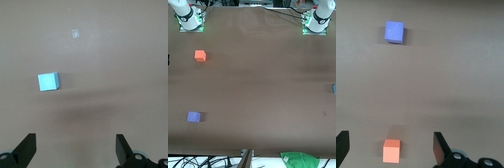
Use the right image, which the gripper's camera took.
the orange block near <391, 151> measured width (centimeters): 6.3
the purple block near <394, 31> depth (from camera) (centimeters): 48.7
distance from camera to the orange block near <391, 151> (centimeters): 53.6
